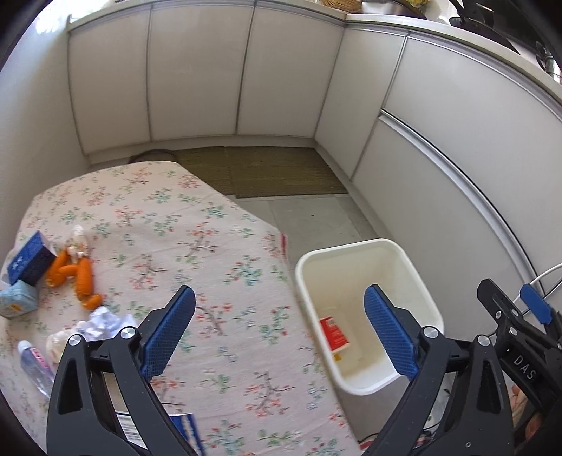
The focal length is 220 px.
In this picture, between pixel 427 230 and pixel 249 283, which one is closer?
pixel 249 283

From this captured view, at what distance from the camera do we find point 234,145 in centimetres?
99.7

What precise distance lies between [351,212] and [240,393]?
2.561 ft

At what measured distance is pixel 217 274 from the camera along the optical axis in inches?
10.91

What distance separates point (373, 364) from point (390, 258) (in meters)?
0.246

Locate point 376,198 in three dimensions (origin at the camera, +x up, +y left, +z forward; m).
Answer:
(0.108, -0.337, 0.704)

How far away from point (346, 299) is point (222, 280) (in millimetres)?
335

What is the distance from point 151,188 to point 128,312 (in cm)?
24.3

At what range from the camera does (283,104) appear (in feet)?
2.881

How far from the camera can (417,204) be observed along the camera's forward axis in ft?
1.750

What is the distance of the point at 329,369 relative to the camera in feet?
0.704

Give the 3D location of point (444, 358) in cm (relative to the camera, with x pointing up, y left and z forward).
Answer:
(-4.3, -5.5, 4.7)

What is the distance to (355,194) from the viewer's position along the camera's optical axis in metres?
0.872

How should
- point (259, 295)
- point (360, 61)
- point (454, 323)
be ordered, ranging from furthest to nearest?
point (360, 61)
point (454, 323)
point (259, 295)

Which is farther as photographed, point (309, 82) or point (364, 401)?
point (309, 82)

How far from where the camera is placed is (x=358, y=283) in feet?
1.431

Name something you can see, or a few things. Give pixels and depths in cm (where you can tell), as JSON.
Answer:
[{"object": "blue carton", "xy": [32, 261]}, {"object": "small plastic bottle", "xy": [35, 367]}, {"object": "flowered tablecloth", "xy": [169, 239], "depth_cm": 29.2}, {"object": "crumpled paper ball", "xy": [105, 321]}]

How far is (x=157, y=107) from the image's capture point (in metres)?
0.702
